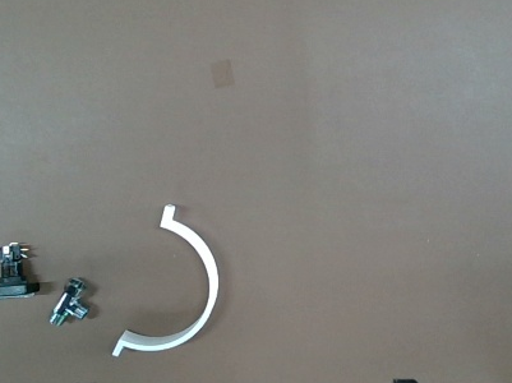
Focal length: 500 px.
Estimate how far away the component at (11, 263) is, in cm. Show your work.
Real size ≈ 6.5 cm
Opposite edges: (11, 243), (11, 296)
Size in pixels = 296 - 243 = 53 px
Distance from the camera = focal length · real size / size in pixels = 500 · 6.5 / 53 = 61.3 cm
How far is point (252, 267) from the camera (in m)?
0.605
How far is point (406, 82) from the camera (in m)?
0.579
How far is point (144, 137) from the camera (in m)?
0.590
